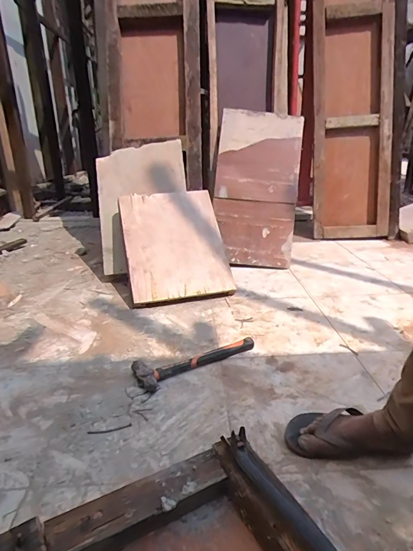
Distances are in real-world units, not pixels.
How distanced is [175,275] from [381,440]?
0.88 m

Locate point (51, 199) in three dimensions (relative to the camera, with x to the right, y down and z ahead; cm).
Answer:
(-105.8, -51.9, 250.2)

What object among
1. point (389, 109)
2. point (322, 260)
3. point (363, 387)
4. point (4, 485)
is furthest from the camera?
point (389, 109)

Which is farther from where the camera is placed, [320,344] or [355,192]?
[355,192]

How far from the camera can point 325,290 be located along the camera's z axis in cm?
151.3

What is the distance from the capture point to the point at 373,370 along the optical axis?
3.344ft

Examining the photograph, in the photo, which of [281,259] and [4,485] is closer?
[4,485]

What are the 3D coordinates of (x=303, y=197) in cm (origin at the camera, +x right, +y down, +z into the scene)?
(61.4, -49.3, 231.6)

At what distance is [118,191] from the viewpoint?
154.7 cm

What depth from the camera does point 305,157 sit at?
7.097 ft

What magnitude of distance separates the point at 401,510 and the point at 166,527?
0.41 metres

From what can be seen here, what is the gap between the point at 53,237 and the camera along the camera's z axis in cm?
198.7

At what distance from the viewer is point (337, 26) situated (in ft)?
6.74

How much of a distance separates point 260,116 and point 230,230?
60.7 centimetres

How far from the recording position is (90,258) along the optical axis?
70.75 inches

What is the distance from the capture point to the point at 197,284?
4.587 ft

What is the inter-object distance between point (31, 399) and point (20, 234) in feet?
4.25

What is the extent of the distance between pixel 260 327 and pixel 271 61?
1.45 m

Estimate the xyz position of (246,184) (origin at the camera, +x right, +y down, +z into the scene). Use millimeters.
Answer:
(194, -439, 1771)

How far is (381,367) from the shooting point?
102.5cm

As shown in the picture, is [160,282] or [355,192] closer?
[160,282]

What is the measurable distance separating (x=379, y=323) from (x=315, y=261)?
0.64 m

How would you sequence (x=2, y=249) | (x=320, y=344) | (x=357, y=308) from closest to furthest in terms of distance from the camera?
1. (x=320, y=344)
2. (x=357, y=308)
3. (x=2, y=249)
